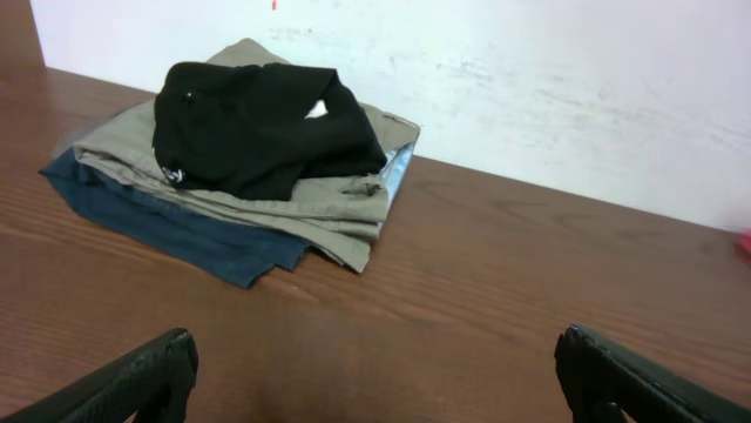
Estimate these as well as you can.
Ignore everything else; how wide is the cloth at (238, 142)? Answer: 19.8 cm.
